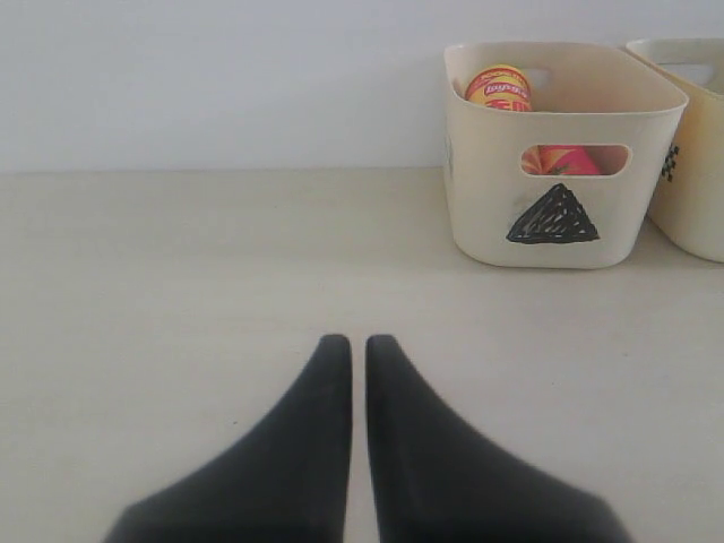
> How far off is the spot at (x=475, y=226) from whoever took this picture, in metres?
0.490
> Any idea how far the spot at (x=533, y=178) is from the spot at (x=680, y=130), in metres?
0.158
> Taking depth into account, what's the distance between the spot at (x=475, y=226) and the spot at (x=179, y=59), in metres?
0.383
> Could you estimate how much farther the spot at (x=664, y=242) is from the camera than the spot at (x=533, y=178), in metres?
0.099
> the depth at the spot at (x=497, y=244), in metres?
0.488
